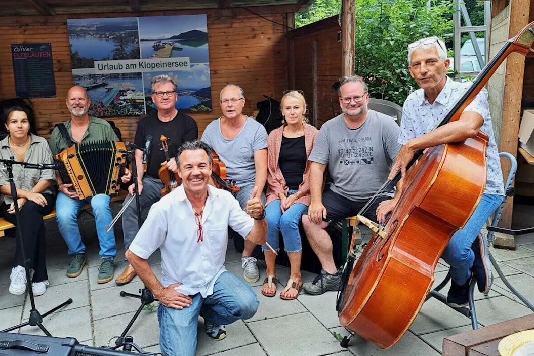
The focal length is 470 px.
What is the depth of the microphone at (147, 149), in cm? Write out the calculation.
Edge pixels: (149, 135), (144, 164)
Real size across the view ~ 19.1 cm
Size in pixels = sqrt((149 - 144)**2 + (164 - 135)**2) = 29 px
Distance from the camera = focal length * real size / size in pixels = 470 * 19.1 / 29 = 309.6 cm
